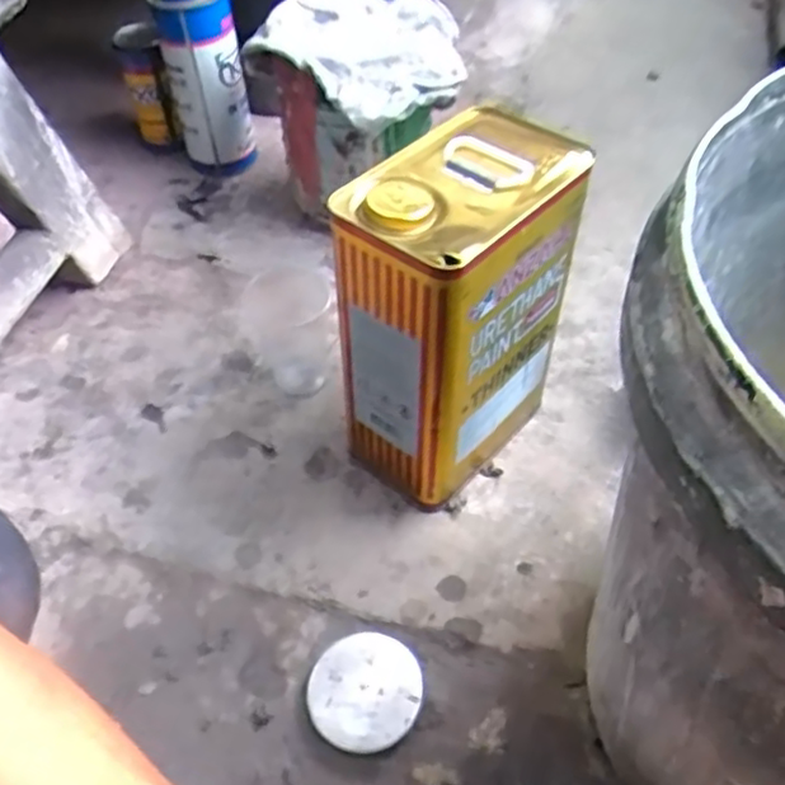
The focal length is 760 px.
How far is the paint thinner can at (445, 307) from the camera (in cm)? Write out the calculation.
Edges: (495, 107), (410, 501)
Actual size ≈ 30.7 cm
Apparent size = √((495 − 410)² + (501 − 107)²) = 403 px
Distance from the camera = focal length × actual size ÷ apparent size = 760 × 30.7 ÷ 403 = 57.9 cm
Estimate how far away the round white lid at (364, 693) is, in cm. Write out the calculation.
Edges: (364, 631), (364, 754)
Actual size ≈ 8.5 cm
Apparent size = 754 − 631 = 123 px
Distance from the camera = focal length × actual size ÷ apparent size = 760 × 8.5 ÷ 123 = 52.5 cm
